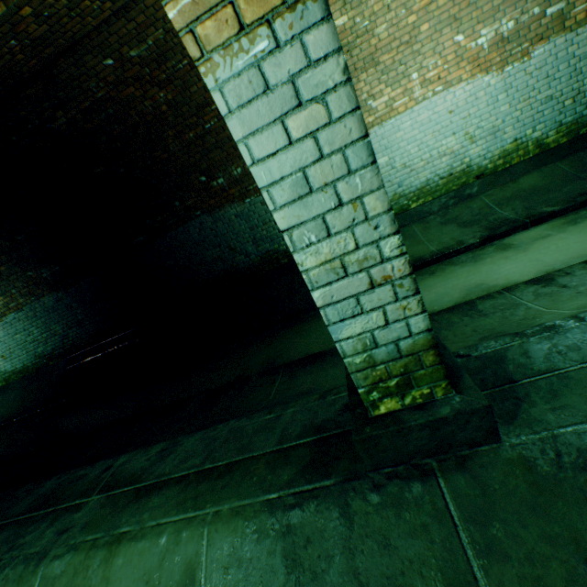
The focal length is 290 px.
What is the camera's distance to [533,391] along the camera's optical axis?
1.49 m

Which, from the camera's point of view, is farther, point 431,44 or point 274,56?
point 431,44

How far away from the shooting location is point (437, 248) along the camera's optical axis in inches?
192

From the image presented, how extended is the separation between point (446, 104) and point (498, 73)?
2.86 feet

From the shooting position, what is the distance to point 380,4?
4.46m

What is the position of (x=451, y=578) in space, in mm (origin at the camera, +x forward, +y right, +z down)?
(1124, 606, 1091)

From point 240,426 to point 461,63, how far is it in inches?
251

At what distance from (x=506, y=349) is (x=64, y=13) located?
5457mm

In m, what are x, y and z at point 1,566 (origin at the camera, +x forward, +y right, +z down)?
(2.04, -2.03, 1.89)

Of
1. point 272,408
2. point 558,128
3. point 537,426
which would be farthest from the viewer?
point 558,128

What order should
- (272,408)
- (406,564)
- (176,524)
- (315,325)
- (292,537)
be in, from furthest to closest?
1. (315,325)
2. (272,408)
3. (176,524)
4. (292,537)
5. (406,564)

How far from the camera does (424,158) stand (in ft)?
17.9

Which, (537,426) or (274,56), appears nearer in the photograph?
(274,56)

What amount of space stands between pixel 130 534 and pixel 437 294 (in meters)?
3.76

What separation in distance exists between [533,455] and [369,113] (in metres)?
5.63

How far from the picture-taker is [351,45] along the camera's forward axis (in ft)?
15.7

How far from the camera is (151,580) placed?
157 cm

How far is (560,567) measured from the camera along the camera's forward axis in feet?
3.38

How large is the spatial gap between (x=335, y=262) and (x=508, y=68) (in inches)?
242

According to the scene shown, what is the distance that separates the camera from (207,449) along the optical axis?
2.20 m

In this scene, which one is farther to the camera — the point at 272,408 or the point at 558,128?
the point at 558,128

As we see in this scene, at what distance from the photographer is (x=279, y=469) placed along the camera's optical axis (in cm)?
174

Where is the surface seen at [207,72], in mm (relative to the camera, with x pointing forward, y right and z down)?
(1020, -298, -766)
